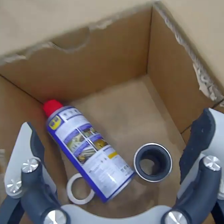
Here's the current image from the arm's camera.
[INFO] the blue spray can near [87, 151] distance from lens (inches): 9.1
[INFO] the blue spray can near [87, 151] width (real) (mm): 58
